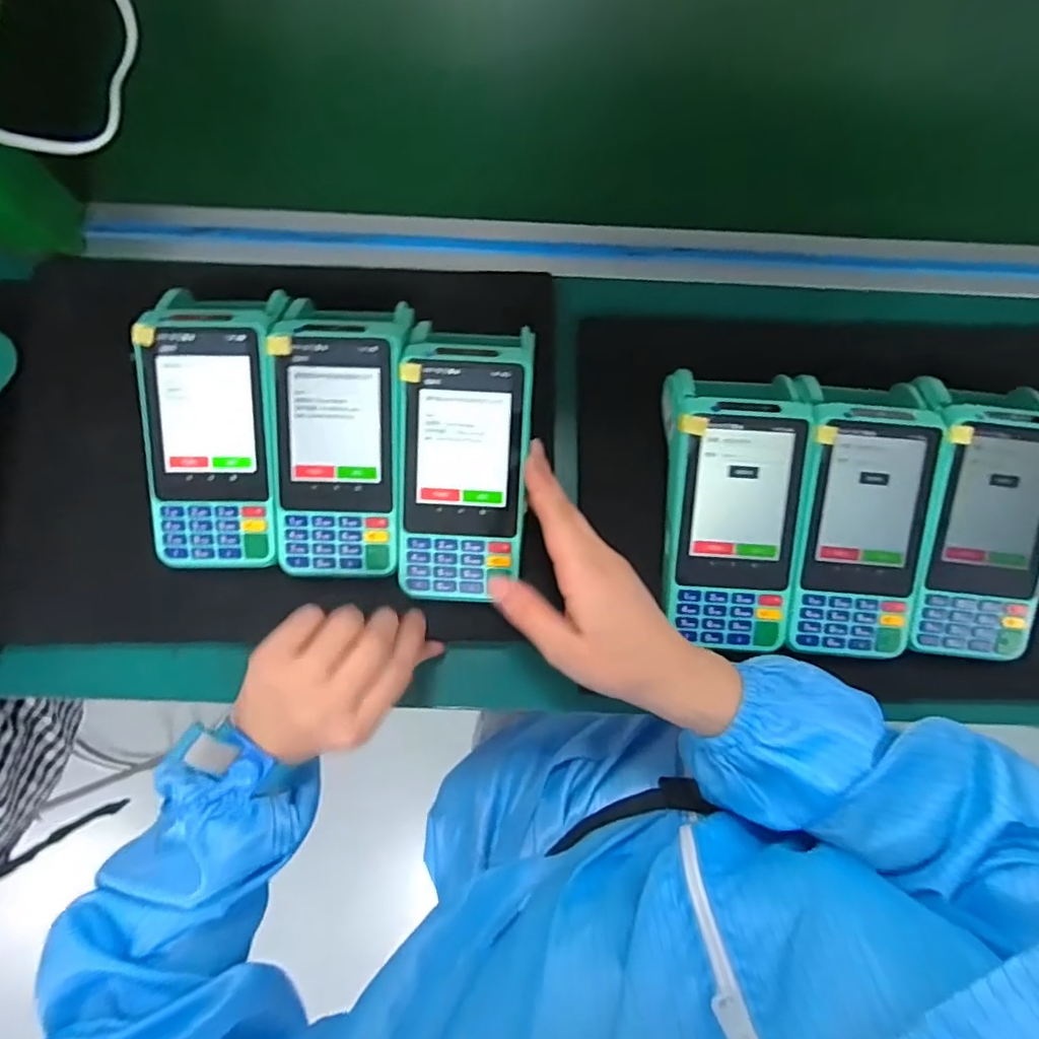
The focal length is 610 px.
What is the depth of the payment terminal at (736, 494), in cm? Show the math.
Edge pixels: (738, 383), (720, 650)
Real size ≈ 16.1 cm
Size in the image = √((738 − 720)² + (650 − 383)²) = 268 px
Depth = focal length × real size / size in the image = 610 × 16.1 / 268 = 36.6 cm
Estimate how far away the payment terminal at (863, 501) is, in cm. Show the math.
Edge pixels: (872, 390), (857, 659)
Real size ≈ 16.6 cm
Size in the image = √((872 − 857)² + (659 − 390)²) = 269 px
Depth = focal length × real size / size in the image = 610 × 16.6 / 269 = 37.6 cm
